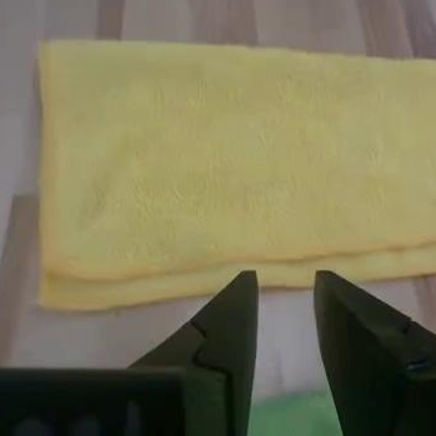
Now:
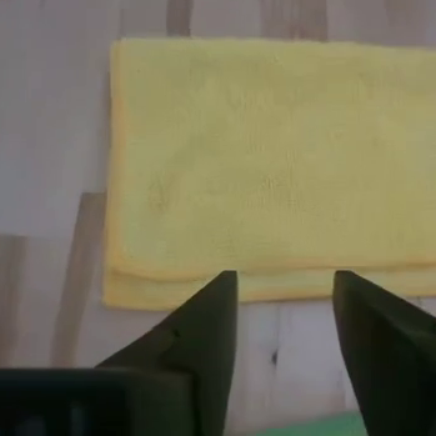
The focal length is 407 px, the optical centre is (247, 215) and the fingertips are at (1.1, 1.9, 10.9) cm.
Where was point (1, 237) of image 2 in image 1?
out of view
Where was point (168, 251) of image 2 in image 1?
[106, 252]
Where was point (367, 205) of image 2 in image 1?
[298, 201]
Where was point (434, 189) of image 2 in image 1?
[357, 184]
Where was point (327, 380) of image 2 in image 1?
[268, 365]
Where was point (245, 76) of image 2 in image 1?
[178, 79]
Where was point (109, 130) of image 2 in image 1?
[39, 134]
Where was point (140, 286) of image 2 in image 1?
[79, 287]
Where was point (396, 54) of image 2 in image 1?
[321, 59]
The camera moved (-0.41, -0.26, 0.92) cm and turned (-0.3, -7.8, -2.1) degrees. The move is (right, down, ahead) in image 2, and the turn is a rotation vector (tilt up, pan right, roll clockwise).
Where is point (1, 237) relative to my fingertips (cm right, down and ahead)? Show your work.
Same point in image 1: out of view, so can't triangulate
Depth ≈ 19.3 cm
Right of the camera = (x − centre x) × depth ÷ focal length = (1 − 247) × 19.3 ÷ 407 = -11.7 cm
Down from the camera = (y − centre y) × depth ÷ focal length = (237 − 215) × 19.3 ÷ 407 = 1.0 cm
Offset = (right, down, depth) − fingertips = (-11.7, 1.0, 19.3) − (1.1, 1.9, 10.9) = (-12.8, -0.9, 8.4) cm
Between the fingers? no
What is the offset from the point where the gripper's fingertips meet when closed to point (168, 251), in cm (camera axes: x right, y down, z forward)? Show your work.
Same point in image 1: (106, 252)
Lens distortion: small
Corrected for the turn = (106, 252) rotated by (0.3, 7.8, 2.1) degrees = (164, 245)
Parallax in y = 245 − 251 = -6 px, too small to triangulate
Depth ≈ 20.3 cm
Right of the camera = (x − centre x) × depth ÷ focal length = (168 − 247) × 20.3 ÷ 407 = -3.9 cm
Down from the camera = (y − centre y) × depth ÷ focal length = (251 − 215) × 20.3 ÷ 407 = 1.8 cm
Offset = (right, down, depth) − fingertips = (-3.9, 1.8, 20.3) − (1.1, 1.9, 10.9) = (-5.0, -0.1, 9.4) cm
Between the fingers? no
